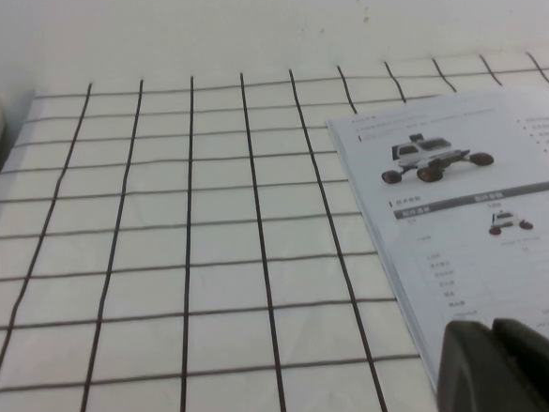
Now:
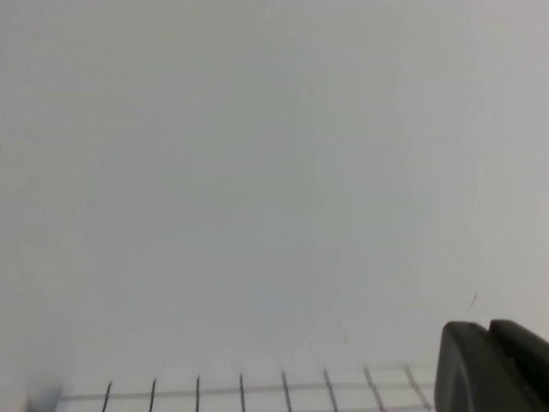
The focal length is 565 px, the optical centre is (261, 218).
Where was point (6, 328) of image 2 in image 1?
out of view
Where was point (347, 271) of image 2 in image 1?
out of view
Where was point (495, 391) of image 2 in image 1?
on the gripper
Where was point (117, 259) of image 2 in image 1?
out of view
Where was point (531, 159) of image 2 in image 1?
out of view
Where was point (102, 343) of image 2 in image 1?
[70, 27]
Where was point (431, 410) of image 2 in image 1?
[458, 96]
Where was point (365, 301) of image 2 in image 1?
out of view
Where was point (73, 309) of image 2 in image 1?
out of view
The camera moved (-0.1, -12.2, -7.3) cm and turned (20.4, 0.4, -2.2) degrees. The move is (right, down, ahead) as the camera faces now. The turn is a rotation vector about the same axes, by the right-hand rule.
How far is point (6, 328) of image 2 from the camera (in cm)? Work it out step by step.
Match in image 1: out of view, so can't triangulate
Estimated depth ≈ 58.7 cm
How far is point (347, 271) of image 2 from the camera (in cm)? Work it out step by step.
Match in image 1: out of view, so can't triangulate
Estimated depth ≈ 60.8 cm
